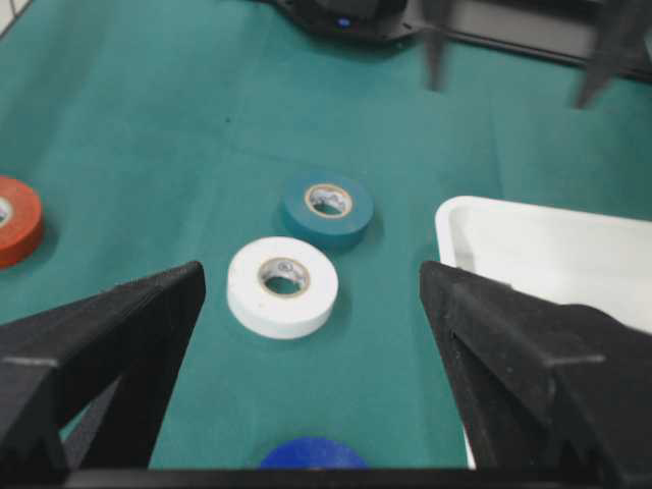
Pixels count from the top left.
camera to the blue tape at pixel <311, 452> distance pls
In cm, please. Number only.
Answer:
36.8
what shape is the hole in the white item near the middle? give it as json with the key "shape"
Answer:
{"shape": "round"}
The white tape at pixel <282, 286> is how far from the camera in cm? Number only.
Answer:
45.8
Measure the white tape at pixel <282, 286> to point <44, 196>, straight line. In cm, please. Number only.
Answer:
18.7
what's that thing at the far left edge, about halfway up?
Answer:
it's a roll of tape.
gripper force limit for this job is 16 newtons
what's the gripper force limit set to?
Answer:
16 newtons
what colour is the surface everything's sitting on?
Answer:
it's a teal green.
